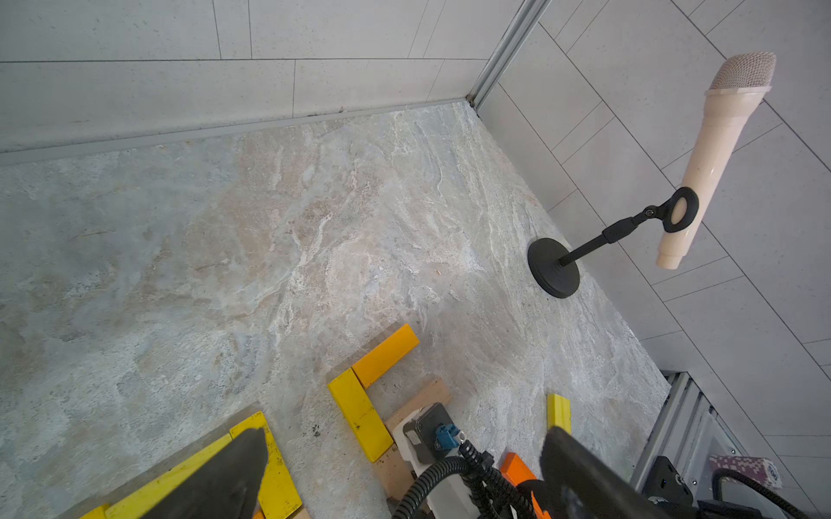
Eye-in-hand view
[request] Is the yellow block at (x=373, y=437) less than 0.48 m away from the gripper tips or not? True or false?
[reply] true
